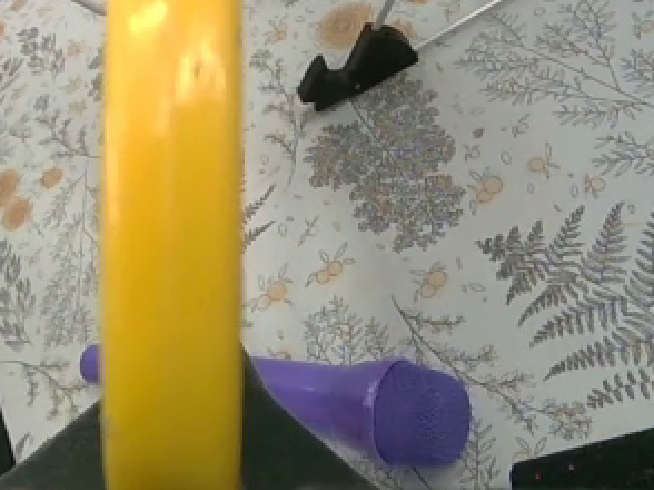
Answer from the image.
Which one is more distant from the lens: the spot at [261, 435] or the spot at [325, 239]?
spot at [325, 239]
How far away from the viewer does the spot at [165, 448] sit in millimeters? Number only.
61
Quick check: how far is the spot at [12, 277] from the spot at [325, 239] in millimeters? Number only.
252
